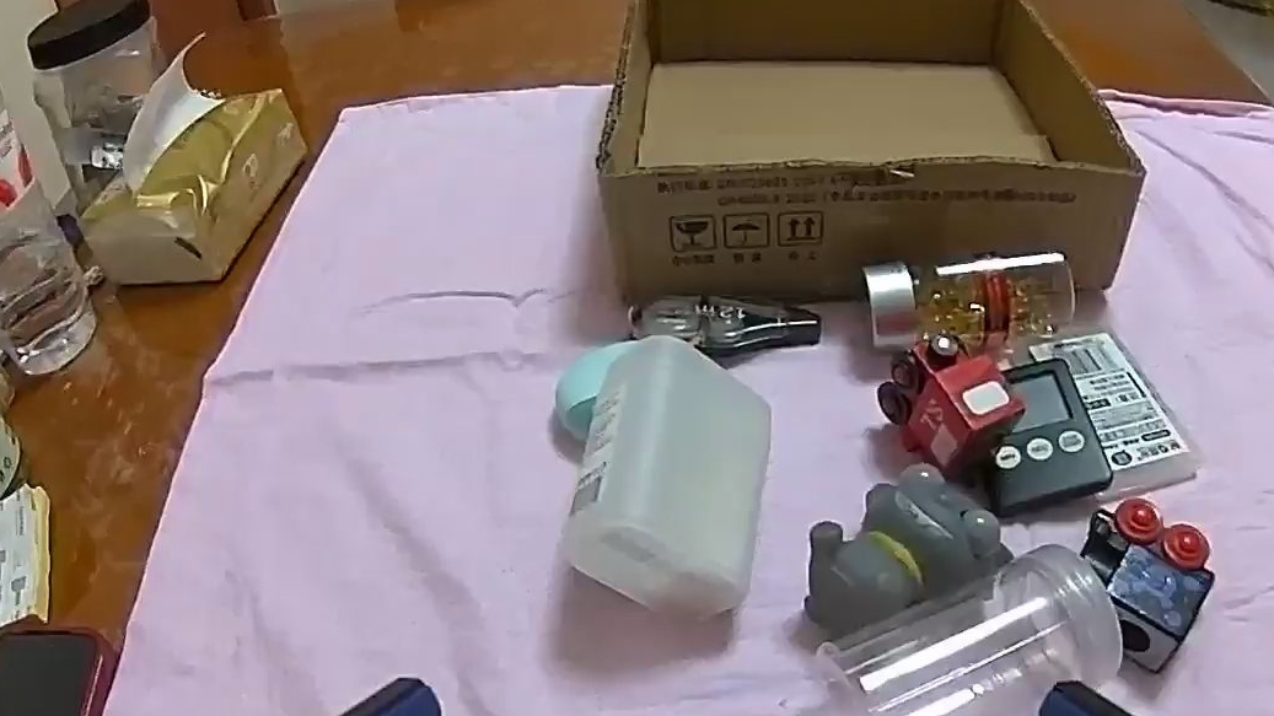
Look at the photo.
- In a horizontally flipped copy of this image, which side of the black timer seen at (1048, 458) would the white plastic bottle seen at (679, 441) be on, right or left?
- right
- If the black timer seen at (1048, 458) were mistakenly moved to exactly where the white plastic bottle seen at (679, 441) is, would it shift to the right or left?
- left
